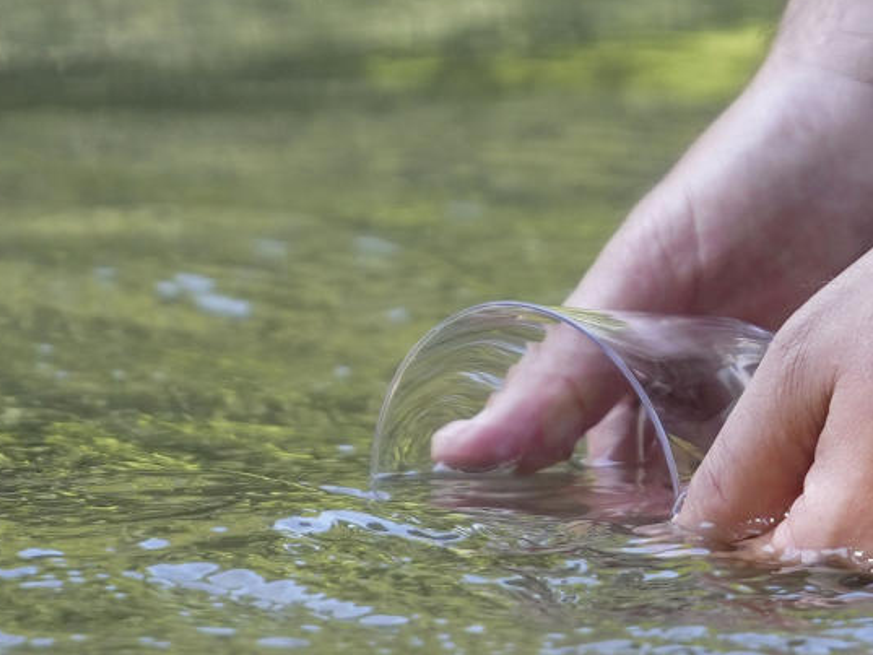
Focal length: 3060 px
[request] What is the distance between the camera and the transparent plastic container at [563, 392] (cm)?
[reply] about 85.6 cm
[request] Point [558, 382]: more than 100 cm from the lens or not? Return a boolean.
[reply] false
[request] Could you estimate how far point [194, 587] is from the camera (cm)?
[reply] about 72.4 cm
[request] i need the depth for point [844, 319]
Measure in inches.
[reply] about 29.6 in
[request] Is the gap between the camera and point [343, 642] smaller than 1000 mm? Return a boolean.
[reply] true
